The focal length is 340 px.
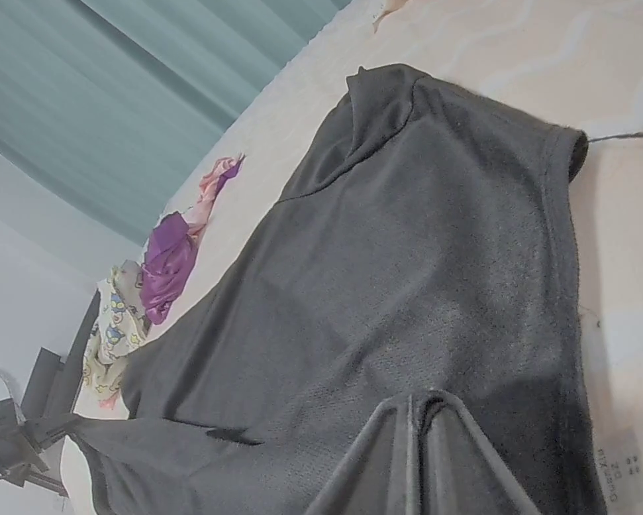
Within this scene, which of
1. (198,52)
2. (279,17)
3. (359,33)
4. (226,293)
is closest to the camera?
(226,293)

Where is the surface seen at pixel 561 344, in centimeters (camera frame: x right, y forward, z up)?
(6.6, 8.0, -2.7)

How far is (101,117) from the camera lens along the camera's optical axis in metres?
1.830

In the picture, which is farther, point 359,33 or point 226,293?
point 359,33

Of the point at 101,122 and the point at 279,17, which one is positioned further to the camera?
the point at 101,122

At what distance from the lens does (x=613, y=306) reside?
7.5cm

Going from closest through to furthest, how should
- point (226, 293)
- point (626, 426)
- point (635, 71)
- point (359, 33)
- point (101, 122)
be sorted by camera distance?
point (626, 426)
point (635, 71)
point (226, 293)
point (359, 33)
point (101, 122)

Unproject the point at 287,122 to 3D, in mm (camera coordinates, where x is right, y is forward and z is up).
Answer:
(-59, 519, 208)

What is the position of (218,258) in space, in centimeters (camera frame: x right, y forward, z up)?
(-12.9, 43.7, -0.3)

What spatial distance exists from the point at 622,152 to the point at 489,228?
5.9 cm

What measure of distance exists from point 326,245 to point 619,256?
161 millimetres

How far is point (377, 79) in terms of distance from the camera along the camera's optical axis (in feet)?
0.750

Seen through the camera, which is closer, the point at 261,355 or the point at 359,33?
the point at 261,355

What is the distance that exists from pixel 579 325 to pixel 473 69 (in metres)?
0.185

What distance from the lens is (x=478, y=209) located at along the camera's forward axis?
0.130 metres

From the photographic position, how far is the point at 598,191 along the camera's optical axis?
0.299ft

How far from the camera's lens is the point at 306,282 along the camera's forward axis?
215 mm

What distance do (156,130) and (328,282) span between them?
2055 mm

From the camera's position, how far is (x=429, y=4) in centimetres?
31.8

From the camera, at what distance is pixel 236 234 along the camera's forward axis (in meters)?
0.424

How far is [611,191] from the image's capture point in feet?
0.284

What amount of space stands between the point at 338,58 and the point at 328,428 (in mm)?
539

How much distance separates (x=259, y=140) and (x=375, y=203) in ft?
1.638
